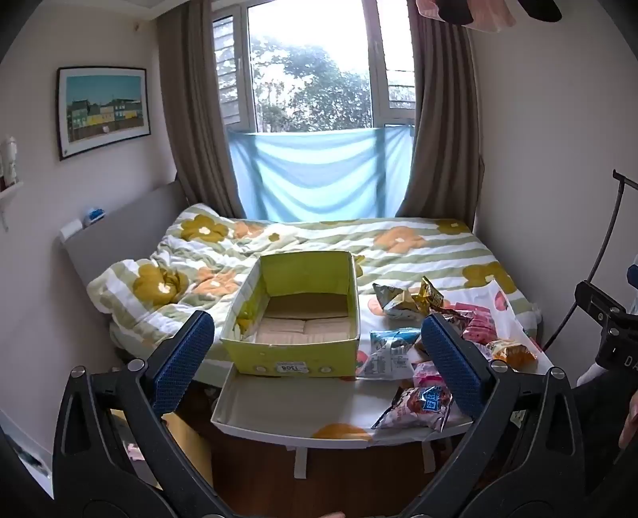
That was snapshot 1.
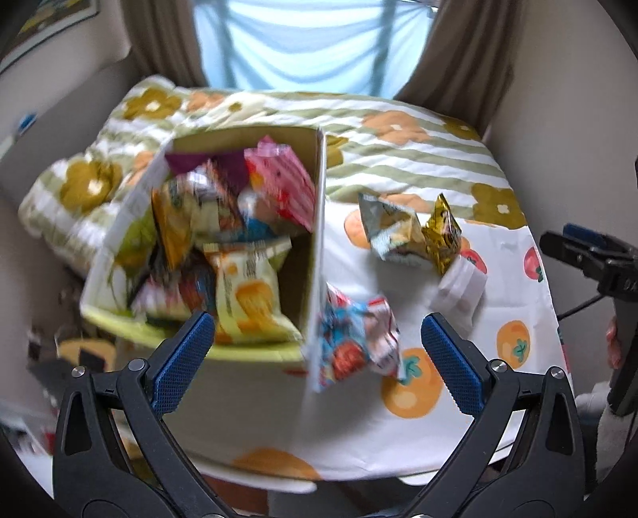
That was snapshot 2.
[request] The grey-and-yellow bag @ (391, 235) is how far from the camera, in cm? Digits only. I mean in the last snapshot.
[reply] 32.8
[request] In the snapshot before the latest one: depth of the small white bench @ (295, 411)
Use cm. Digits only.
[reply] 38.9
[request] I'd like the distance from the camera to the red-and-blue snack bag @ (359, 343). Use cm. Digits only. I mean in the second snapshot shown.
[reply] 23.3
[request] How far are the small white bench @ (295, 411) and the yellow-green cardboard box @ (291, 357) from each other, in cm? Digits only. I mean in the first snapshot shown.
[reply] 11.6
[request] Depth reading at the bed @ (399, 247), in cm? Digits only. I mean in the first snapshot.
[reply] 131.3
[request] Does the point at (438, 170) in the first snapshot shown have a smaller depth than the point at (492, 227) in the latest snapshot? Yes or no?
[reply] no
